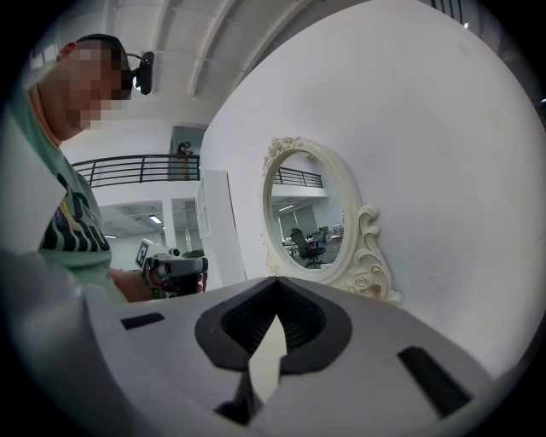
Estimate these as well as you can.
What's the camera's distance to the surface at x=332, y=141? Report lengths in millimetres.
About 412 mm.

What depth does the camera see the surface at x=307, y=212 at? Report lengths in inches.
About 22.9 in.

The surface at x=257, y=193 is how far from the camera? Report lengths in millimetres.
About 870 mm.

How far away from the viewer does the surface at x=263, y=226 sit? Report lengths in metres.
About 0.763 m.

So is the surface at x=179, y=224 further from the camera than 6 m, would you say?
Nope.

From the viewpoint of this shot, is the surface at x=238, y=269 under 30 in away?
Nope.

